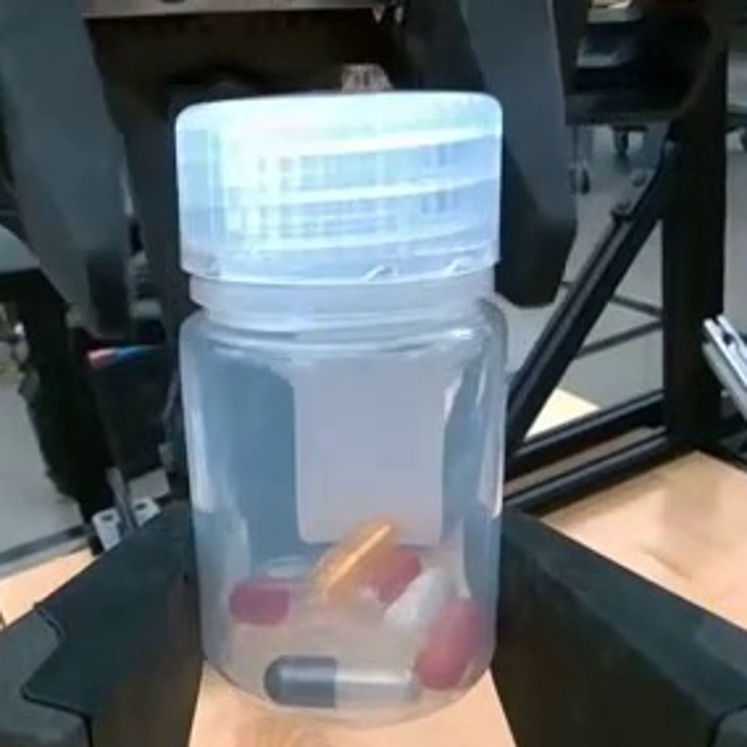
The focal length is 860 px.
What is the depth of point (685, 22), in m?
0.16
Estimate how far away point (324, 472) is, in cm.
8.3
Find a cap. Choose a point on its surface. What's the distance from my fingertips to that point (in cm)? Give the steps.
Where the fingertips would meet: pixel (336, 554), depth ≈ 11.0 cm
Cap: pixel (340, 185), depth ≈ 7.4 cm
Ahead = object depth − fingertip depth = 7.4 − 11.0 = -3.6 cm
Right of the fingertips ≈ -0.3 cm
Down from the fingertips ≈ -3.8 cm
Straight-line distance = √(ahead² + right² + down²) = √((-3.6)² + (-0.3)² + (-3.8)²) = 5.2 cm
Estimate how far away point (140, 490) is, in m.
0.71
